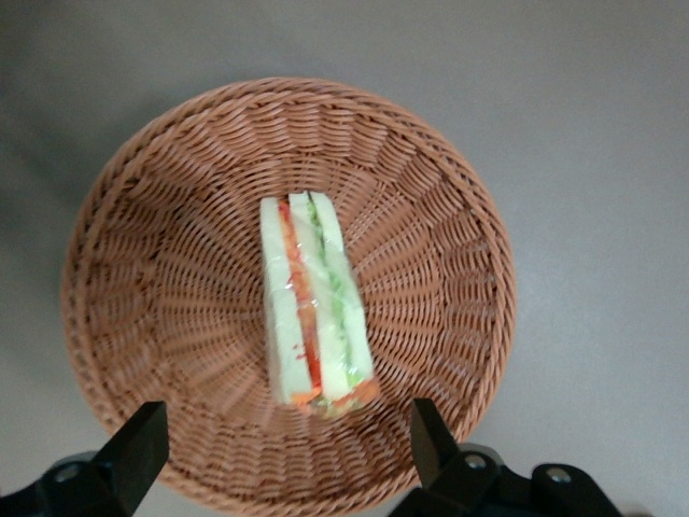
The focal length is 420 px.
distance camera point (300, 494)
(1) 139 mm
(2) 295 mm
2
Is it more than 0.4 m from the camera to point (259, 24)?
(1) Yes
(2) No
2
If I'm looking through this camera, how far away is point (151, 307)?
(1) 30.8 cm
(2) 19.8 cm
1
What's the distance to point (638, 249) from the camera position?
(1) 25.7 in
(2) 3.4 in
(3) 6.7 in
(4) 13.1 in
4
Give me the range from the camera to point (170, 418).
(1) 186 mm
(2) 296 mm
2
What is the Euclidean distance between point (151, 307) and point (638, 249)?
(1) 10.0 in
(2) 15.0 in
2
